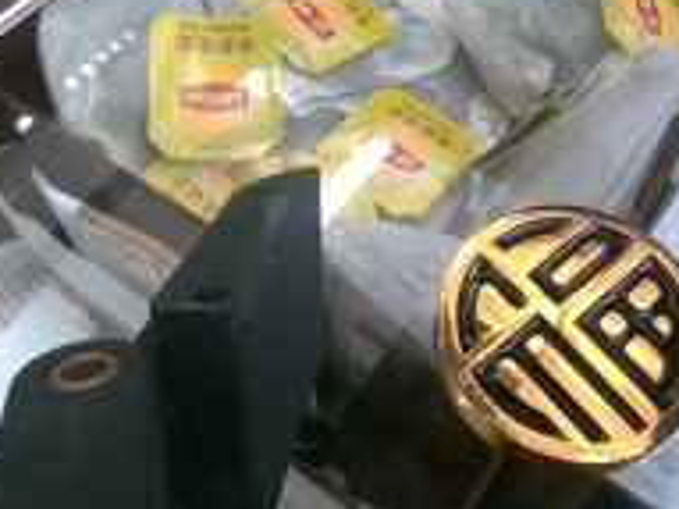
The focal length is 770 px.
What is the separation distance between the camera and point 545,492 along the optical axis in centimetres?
12.0

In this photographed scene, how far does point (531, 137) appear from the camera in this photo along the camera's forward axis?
0.162 m

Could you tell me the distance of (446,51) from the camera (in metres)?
0.188

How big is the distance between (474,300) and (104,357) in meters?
0.042

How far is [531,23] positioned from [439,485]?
0.103m

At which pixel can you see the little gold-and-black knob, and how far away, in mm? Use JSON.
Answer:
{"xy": [570, 336], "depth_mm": 89}

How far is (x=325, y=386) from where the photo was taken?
13.7cm

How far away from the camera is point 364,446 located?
0.136 metres

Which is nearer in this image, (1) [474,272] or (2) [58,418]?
(2) [58,418]

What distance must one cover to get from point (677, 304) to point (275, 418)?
0.149ft

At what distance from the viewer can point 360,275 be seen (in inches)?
5.39

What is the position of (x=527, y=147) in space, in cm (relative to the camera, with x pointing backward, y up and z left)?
(-16.1, 2.3, -4.0)

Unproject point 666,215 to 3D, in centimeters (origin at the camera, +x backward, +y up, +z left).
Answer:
(-13.3, 0.7, -5.9)

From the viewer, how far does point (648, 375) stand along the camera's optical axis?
0.278 ft

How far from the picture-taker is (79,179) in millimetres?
147

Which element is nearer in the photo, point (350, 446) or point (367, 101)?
point (350, 446)

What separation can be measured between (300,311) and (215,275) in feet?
0.057
